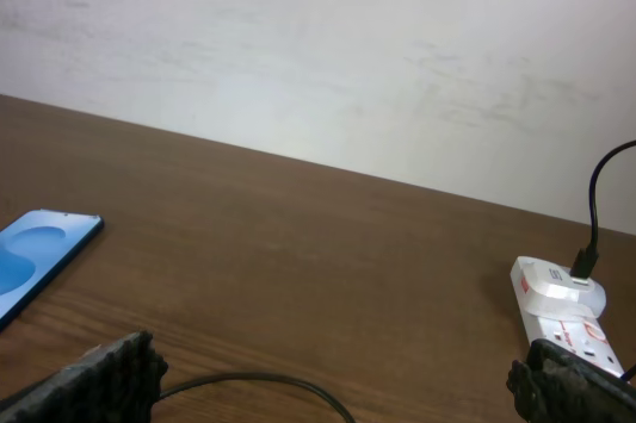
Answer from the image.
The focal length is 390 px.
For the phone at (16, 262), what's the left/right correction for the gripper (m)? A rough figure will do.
0.28 metres to the left, roughly.
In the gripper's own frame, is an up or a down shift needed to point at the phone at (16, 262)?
It's down in the gripper's frame.
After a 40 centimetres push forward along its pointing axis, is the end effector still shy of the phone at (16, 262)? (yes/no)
no
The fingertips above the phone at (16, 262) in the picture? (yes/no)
No.
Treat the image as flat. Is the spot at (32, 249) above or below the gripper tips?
In the image, the spot at (32, 249) is above the gripper tips.
